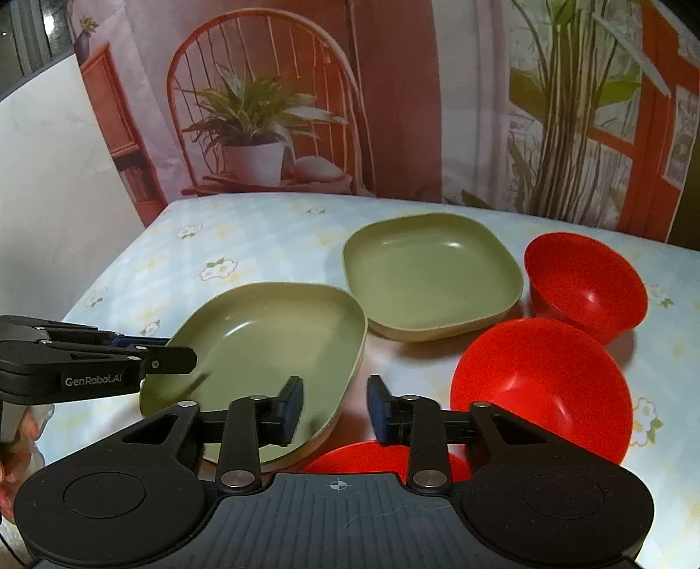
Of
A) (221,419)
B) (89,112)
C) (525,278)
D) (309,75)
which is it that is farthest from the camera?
(89,112)

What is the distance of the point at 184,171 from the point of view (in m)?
0.637

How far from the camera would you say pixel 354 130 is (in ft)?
1.456

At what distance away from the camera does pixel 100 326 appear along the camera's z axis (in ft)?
1.074

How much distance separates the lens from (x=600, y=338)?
0.174 metres

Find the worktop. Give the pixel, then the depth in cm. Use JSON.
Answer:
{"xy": [271, 232], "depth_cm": 39.6}

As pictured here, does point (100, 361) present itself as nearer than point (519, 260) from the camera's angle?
Yes

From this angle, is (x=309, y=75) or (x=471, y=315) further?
(x=309, y=75)

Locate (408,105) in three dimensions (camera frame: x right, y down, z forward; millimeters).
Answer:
(99, -275, 382)

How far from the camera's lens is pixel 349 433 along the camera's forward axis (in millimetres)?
189

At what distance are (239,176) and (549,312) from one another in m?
0.580

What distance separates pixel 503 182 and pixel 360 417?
0.394m

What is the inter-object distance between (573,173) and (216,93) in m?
0.585

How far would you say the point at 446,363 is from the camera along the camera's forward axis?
0.753 feet

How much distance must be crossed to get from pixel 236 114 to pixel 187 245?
0.263 meters

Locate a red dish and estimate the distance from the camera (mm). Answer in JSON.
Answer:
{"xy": [372, 455], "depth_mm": 138}

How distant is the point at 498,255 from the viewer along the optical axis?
0.267 meters

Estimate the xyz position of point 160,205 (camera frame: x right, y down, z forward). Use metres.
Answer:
(-0.464, -0.265, 0.744)

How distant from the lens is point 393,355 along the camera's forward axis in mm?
243
